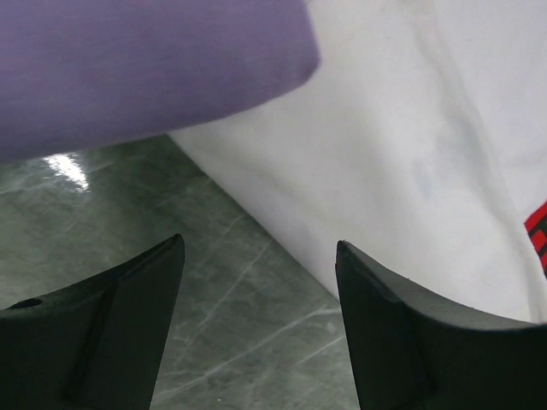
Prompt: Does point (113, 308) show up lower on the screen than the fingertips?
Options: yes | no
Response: yes

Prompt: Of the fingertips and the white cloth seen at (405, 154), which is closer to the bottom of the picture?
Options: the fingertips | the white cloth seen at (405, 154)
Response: the fingertips

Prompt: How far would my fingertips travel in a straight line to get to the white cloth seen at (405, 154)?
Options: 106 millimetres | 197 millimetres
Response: 106 millimetres

